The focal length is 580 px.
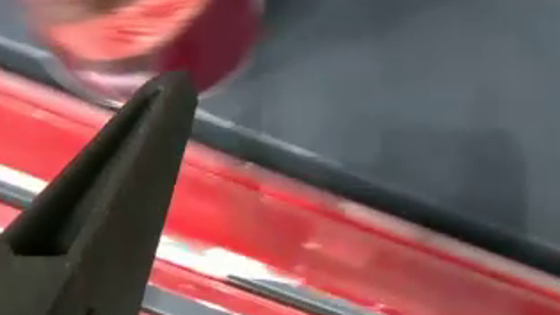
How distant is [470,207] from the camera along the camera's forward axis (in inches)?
6.93

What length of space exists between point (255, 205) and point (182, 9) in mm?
67

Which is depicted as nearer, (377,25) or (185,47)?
(185,47)

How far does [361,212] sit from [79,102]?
9.1cm

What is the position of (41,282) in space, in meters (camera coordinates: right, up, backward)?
(-0.028, -0.015, -0.079)

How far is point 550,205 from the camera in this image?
17.8 cm

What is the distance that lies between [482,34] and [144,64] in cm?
11.9

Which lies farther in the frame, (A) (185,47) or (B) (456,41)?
(B) (456,41)

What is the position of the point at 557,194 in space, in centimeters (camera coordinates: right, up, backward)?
(8.9, -1.3, -17.9)

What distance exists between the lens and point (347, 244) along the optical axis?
0.18m

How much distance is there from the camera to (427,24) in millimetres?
201

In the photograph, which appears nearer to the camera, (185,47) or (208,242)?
(185,47)

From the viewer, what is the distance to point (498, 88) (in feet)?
0.63

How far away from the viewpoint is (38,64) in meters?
0.18

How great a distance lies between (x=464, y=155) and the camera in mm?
182

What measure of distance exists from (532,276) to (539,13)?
100mm

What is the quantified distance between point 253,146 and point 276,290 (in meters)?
0.05

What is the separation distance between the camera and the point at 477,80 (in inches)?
7.62

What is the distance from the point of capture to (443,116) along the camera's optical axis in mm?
187

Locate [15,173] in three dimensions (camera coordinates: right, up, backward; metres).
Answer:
(-0.083, -0.005, -0.205)

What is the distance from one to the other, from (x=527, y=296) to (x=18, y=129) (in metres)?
0.16
